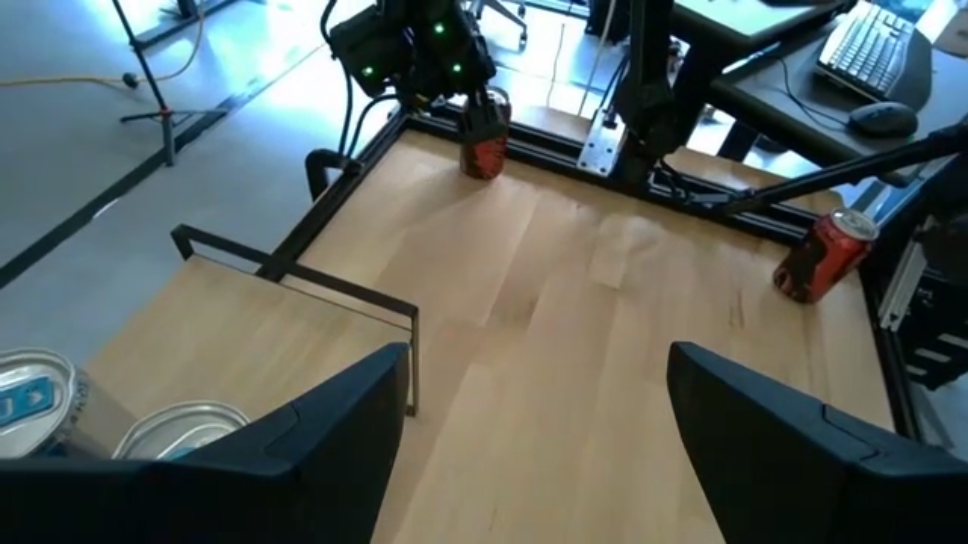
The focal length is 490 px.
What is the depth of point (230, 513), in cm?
4.7
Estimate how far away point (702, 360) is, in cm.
9.3
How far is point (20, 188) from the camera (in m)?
1.706
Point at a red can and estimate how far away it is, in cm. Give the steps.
Pixel: (832, 250)
Opposite edges: (789, 296), (863, 214)
Apparent size = √((863 - 789)² + (296 - 214)²) = 110 px
Physical size ≈ 13.0 cm
Distance = focal length · physical size / apparent size = 490 · 13.0 / 110 = 57.9 cm
